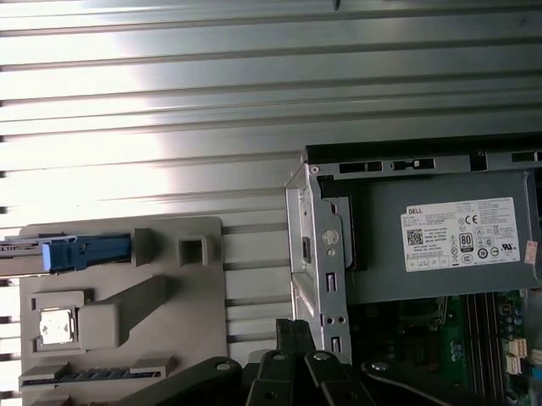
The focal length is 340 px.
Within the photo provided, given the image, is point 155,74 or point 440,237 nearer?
point 440,237

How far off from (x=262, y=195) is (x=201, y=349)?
180 millimetres

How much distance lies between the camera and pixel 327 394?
0.087 meters

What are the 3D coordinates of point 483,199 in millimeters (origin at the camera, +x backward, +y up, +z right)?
(-220, 6, 141)

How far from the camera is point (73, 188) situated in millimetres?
369

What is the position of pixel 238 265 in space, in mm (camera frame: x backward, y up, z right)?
(-370, -64, -36)

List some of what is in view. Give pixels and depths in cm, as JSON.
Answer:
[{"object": "disk", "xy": [71, 253], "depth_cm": 22.1}]

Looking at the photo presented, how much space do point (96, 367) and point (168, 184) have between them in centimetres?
21.1

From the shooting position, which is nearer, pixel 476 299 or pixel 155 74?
pixel 476 299

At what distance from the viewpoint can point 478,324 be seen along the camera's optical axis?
0.353 metres

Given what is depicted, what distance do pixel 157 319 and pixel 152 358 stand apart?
42mm

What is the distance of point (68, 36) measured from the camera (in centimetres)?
37.7

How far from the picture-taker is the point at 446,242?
0.714 ft

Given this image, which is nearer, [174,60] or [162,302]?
[162,302]

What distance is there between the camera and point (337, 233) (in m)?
0.201

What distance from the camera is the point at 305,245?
34.2 cm

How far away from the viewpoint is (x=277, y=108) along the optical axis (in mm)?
380

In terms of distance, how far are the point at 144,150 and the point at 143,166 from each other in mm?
17
